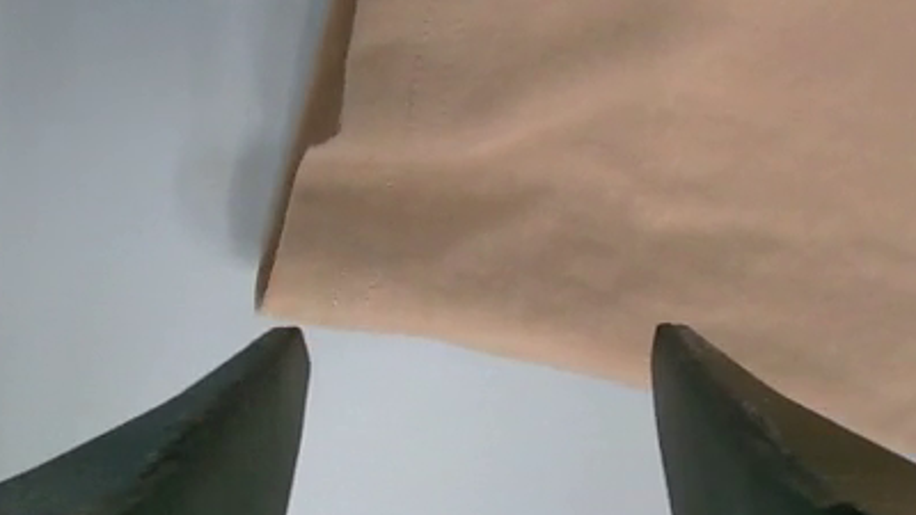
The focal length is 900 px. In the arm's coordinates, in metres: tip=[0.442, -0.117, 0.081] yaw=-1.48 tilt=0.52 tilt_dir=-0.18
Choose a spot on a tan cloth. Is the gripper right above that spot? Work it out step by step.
Tan cloth: at (770, 21)
Going straight down, the gripper lands at: (436, 216)
Error right in the image ≈ 0.076 m
Error up in the image ≈ 0.043 m
Image right, in the arm's axes = (cos(yaw), sin(yaw)) = (cos(-1.48), sin(-1.48)) = (0.091, -0.996)
Image up, in the arm's axes = (-sin(yaw), cos(yaw)) = (0.996, 0.091)
Move = error right * image right + error up * image up = 0.076 * (0.091, -0.996) + 0.043 * (0.996, 0.091) = (0.050, -0.072) m
Goal = tip + move = (0.442, -0.117) + (0.050, -0.072) = (0.492, -0.189) m
Distance to move = sqrt(0.050^2 + (-0.072)^2) = 0.088 m
Lined up (within 0.02 m)? 0.088 >= 0.02, so no
